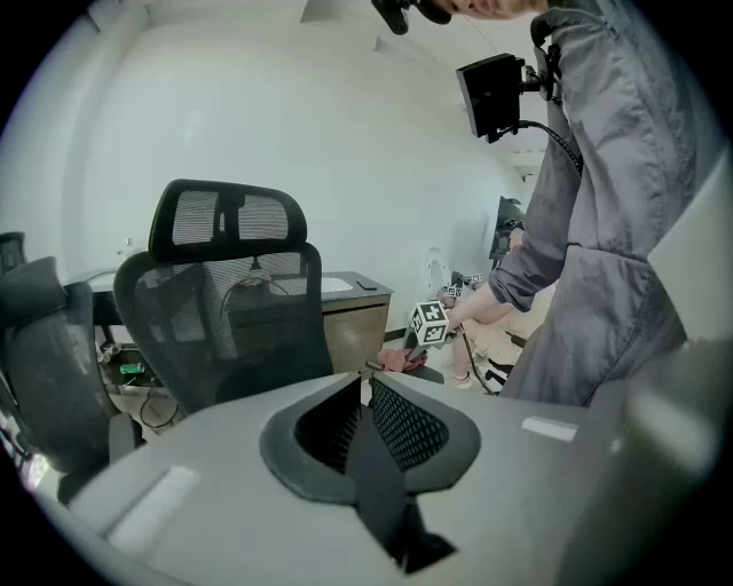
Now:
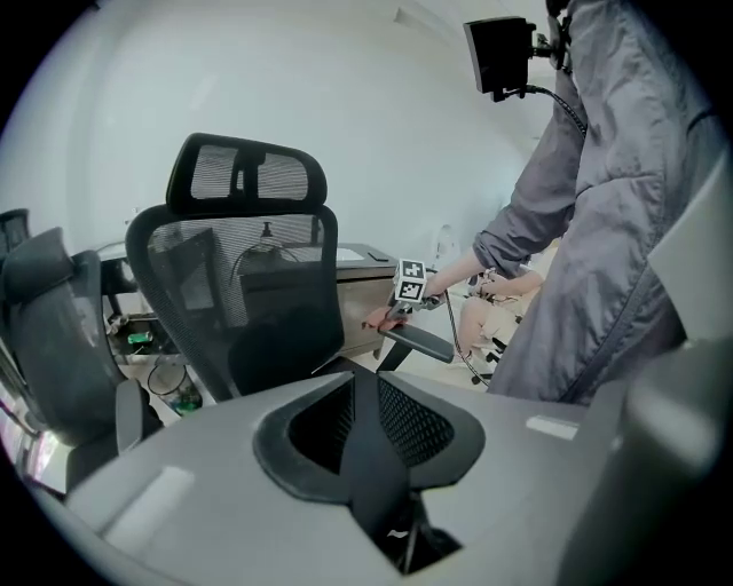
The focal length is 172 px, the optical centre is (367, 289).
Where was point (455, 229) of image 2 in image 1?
[443, 251]
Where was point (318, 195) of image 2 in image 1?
[299, 233]
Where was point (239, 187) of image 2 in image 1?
[222, 229]
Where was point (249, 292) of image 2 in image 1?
[237, 328]
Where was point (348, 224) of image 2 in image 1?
[334, 254]
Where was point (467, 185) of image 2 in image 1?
[452, 207]
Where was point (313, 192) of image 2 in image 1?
[293, 232]
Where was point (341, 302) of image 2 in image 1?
[329, 335]
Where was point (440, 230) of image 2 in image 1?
[427, 253]
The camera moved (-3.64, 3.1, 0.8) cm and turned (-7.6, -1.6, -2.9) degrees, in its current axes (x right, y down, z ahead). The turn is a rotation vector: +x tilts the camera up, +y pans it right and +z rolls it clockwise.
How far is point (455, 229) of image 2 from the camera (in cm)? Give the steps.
Match in image 1: (443, 251)
Lens distortion: too large to triangulate
Depth by eye ~ 172.6 cm
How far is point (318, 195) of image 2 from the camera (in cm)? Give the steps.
Match in image 1: (299, 233)
Lens distortion: too large to triangulate
Depth by eye ~ 43.3 cm
